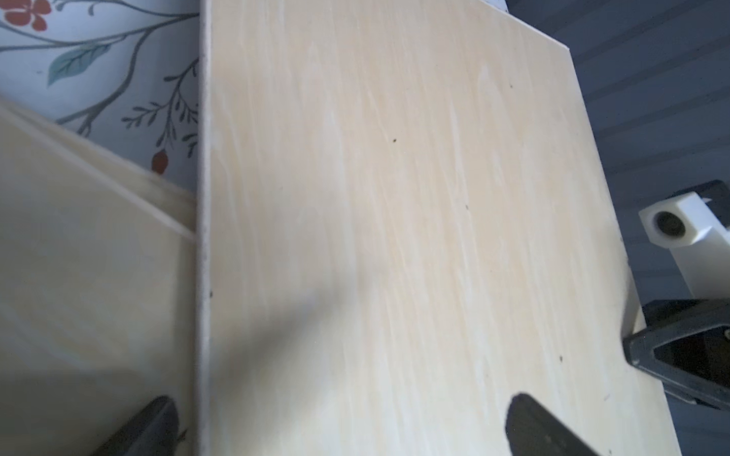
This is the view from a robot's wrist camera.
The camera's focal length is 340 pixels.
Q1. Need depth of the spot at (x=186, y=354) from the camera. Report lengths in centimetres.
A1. 10.9 cm

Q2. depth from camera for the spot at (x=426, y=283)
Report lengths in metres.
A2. 0.162 m

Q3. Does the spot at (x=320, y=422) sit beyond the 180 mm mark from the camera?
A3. Nope

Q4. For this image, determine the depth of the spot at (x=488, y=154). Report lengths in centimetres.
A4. 21.6 cm

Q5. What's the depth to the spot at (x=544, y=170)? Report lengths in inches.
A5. 9.8 in

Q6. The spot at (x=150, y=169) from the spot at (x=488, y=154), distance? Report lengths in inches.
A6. 7.3 in

